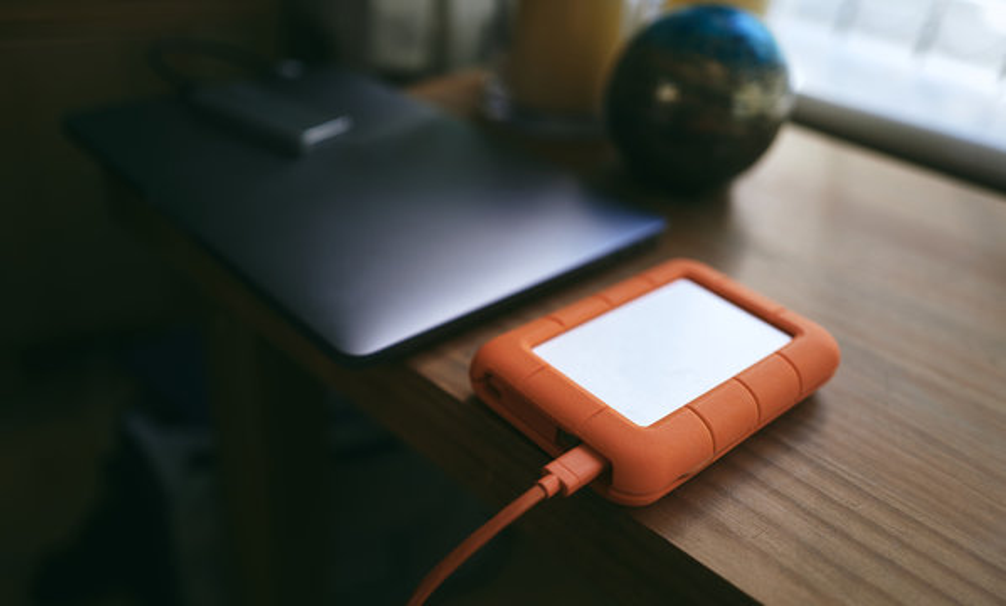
> Who's closer to the camera, the orange external hard drive or the laptop?
The orange external hard drive
> Report the depth value at the blue and gold globe at x=698, y=96.
599 mm
> camera to the spot at x=665, y=165 distance pls
626 mm
> Looking at this photo, what's the depth of the cable connector plug at x=574, y=470?
426 mm
> The spot at x=673, y=462 closer than the spot at x=239, y=192? True or false?
True
> Let me know the depth of the spot at x=929, y=457.
470 mm
> Not the pixel distance, the real one: how far is the spot at x=673, y=462 from the blue and gold globe at x=698, y=96?
241 mm
